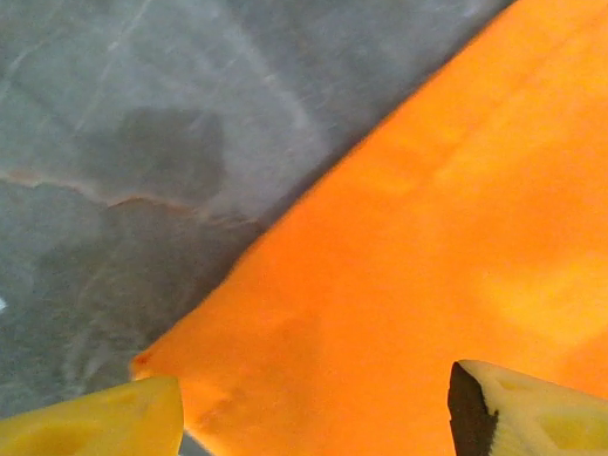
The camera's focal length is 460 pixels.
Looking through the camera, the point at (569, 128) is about 138 millimeters away.
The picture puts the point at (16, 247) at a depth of 100 millimeters.
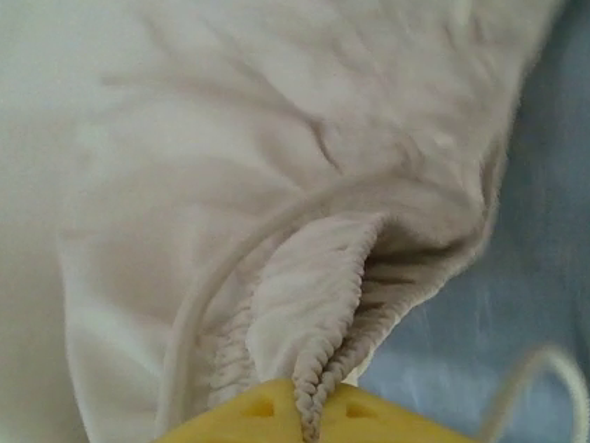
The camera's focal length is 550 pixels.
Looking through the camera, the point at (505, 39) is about 169 millimeters away.
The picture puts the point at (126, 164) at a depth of 257 millimeters.
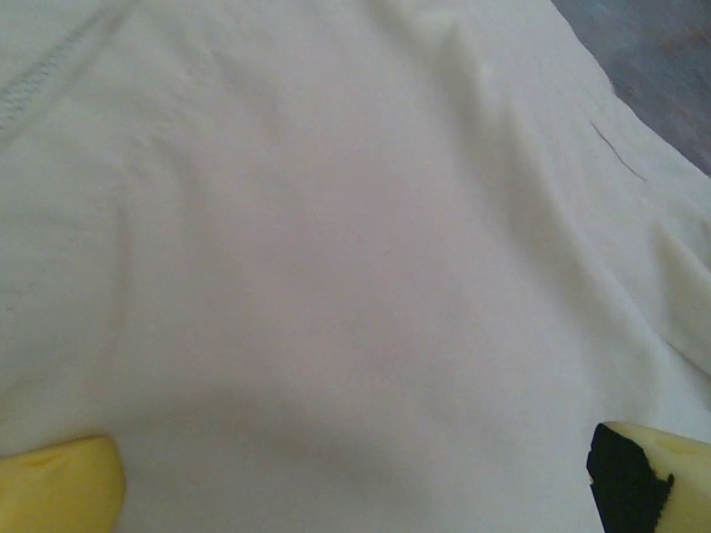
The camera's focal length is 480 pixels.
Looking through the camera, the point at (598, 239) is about 200 millimeters away.
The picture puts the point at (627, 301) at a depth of 200 millimeters.
